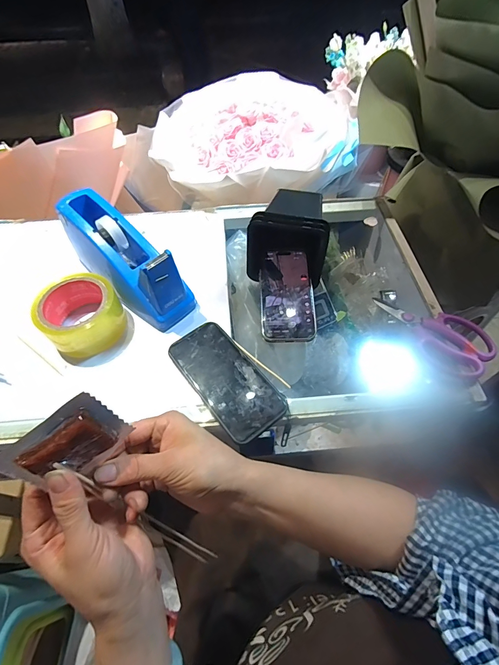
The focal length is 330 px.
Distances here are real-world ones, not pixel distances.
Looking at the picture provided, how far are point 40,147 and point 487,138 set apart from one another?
0.81 m

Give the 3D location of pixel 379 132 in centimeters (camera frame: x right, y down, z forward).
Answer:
(19.8, -30.4, 49.9)

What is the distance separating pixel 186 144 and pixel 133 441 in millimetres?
794

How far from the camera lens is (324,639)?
240 mm

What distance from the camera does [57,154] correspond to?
72.5 cm

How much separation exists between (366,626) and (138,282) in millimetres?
406

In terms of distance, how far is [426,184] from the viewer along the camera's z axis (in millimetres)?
624

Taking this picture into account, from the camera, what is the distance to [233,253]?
1.845 ft

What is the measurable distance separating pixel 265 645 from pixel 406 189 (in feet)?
2.41

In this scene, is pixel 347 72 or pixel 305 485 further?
pixel 347 72

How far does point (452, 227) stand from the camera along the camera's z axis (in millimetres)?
620

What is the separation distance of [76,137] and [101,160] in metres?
0.10

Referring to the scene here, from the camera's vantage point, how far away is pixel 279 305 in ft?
1.48

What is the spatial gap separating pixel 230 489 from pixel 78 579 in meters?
0.11

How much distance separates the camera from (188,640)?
0.46 m

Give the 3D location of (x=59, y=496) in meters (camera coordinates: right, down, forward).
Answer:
(-0.126, 0.109, 0.218)

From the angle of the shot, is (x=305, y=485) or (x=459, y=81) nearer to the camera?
(x=305, y=485)

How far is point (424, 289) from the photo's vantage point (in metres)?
0.48

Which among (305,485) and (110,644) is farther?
(305,485)

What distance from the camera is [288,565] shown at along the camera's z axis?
45.5cm

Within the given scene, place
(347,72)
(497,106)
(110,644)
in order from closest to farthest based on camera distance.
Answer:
(110,644), (497,106), (347,72)

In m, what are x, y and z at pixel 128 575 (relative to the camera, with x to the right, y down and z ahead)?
(-0.084, 0.168, 0.227)

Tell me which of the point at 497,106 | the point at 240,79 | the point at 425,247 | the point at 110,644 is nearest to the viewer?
the point at 110,644
